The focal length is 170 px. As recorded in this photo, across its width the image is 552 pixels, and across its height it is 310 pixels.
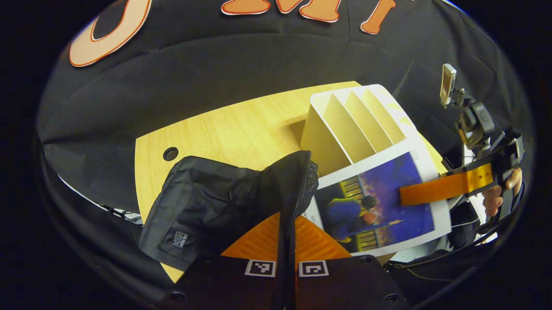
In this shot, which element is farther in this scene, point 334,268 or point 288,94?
point 288,94

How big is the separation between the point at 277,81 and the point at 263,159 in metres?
0.356

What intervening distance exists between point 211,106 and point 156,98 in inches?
8.46

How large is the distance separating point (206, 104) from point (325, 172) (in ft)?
1.576

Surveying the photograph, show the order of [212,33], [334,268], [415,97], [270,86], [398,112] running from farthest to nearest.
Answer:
[415,97], [270,86], [398,112], [212,33], [334,268]

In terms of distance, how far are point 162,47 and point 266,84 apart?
0.417 metres

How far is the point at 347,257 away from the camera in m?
0.072

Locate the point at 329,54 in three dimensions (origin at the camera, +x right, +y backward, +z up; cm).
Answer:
(21.3, -53.7, 46.3)

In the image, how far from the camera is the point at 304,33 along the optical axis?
392mm

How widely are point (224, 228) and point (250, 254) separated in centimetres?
29.7

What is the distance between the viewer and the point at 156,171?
0.443 m

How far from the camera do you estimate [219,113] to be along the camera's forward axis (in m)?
0.586

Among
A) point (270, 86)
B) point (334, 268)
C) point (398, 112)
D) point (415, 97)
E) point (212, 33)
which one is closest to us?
point (334, 268)

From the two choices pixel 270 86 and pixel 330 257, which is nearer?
pixel 330 257

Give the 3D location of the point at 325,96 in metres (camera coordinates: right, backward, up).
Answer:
(0.132, -0.412, 0.179)

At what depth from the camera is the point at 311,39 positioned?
1.400 feet

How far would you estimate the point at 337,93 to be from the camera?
16.46 inches

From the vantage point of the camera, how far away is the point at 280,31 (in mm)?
358

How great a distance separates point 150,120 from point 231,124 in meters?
0.309

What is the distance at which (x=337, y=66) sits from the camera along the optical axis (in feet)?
2.065

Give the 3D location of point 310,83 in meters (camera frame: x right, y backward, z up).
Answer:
(0.158, -0.693, 0.377)

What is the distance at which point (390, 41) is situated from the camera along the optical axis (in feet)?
1.432

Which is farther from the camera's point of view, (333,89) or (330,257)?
(333,89)
